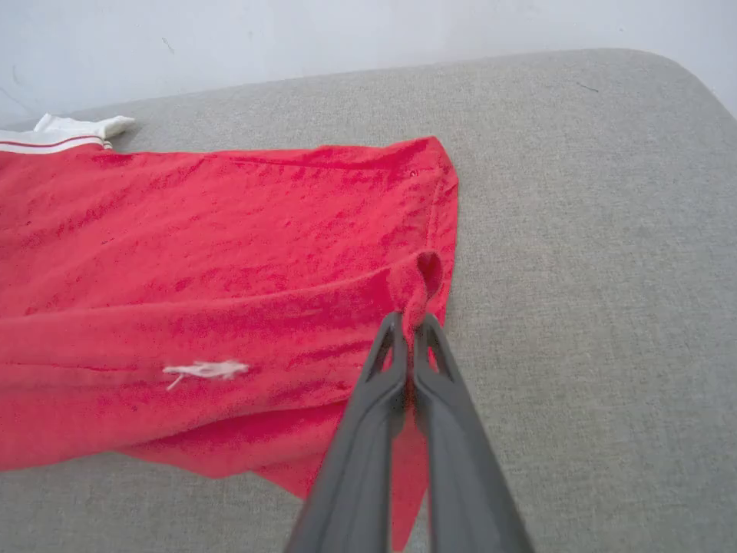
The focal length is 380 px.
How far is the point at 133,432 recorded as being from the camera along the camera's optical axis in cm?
18.1

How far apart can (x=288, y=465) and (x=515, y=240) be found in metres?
0.174

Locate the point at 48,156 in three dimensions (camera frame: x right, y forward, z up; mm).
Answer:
(-248, 312, 94)

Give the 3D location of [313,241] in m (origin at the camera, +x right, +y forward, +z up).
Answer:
(-0.034, 0.241, 0.022)

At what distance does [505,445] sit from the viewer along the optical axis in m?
0.171

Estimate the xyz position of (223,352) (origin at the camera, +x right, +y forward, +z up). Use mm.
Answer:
(-66, 182, -35)

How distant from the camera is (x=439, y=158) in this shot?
25.3 centimetres

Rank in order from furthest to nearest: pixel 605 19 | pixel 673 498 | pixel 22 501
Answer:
pixel 605 19 → pixel 22 501 → pixel 673 498

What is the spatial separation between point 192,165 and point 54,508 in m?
0.223

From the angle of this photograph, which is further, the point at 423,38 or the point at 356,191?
the point at 423,38

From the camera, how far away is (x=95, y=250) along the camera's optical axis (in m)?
0.264

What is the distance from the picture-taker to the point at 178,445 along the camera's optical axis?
19.1cm

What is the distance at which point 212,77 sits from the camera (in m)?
0.527

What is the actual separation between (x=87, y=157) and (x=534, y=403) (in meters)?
0.361

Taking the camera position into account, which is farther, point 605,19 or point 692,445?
point 605,19

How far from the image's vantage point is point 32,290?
0.826ft

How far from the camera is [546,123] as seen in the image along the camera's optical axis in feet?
0.932

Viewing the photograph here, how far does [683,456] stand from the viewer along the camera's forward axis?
0.155 metres

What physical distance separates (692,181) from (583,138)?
8.1cm

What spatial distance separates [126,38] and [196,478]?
544 millimetres

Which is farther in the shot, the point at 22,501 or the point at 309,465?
the point at 22,501

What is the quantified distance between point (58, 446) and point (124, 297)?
0.083m

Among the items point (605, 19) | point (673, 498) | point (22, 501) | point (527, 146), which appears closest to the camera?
point (673, 498)
